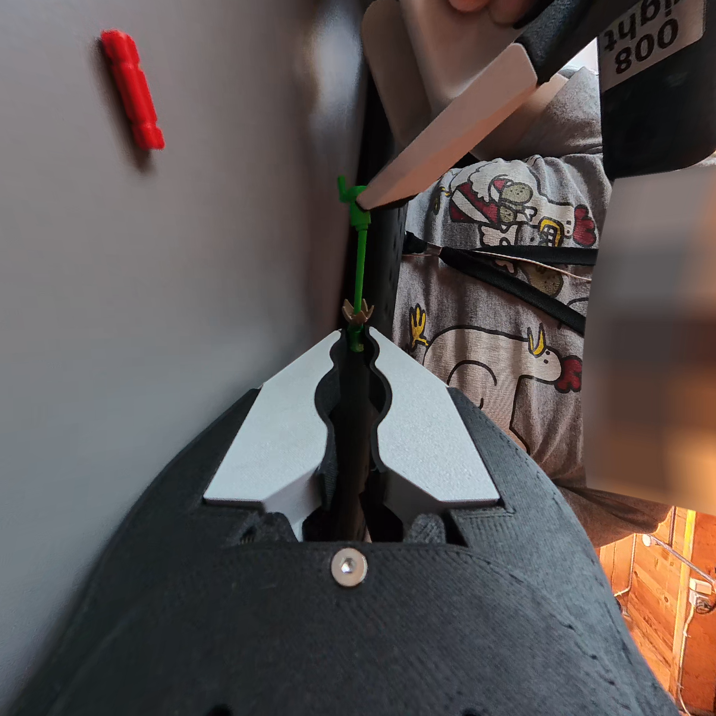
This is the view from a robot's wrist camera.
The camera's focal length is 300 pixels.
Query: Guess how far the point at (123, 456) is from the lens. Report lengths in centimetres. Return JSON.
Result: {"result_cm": 6.1}
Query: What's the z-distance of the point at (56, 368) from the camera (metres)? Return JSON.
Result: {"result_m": 0.049}
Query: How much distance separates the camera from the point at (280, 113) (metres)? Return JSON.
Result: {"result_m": 0.100}
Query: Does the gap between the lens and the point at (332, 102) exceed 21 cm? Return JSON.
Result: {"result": false}
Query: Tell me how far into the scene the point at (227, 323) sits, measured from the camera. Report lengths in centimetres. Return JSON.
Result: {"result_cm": 8.7}
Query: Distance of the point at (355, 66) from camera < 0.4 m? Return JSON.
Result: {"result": true}
